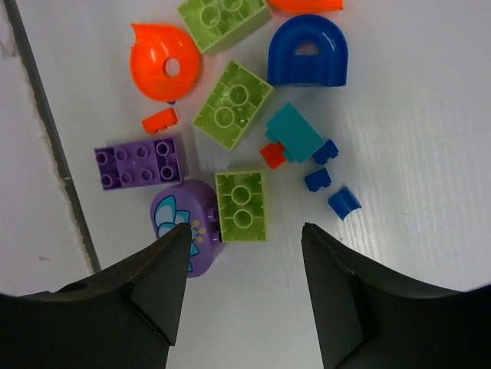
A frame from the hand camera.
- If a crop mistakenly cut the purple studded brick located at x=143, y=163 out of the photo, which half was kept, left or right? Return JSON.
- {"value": "right"}
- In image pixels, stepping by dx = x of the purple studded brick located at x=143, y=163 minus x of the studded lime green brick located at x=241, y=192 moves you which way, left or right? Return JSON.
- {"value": "left"}
